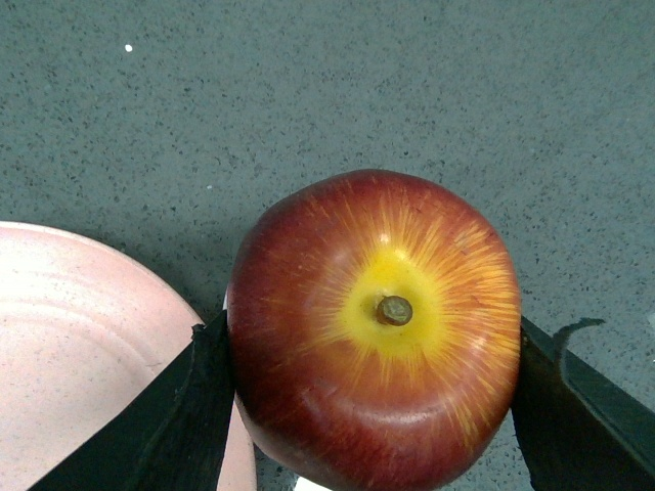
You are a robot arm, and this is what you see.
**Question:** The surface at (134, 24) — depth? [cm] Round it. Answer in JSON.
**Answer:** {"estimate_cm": 25}

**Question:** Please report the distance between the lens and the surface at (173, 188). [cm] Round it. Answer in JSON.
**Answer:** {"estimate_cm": 22}

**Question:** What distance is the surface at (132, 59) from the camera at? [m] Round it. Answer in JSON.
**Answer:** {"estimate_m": 0.25}

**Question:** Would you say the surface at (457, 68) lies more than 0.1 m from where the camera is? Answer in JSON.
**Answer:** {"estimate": true}

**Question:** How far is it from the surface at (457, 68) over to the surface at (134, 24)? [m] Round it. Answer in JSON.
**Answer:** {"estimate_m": 0.22}

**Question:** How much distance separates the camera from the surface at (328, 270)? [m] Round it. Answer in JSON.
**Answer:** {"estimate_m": 0.08}

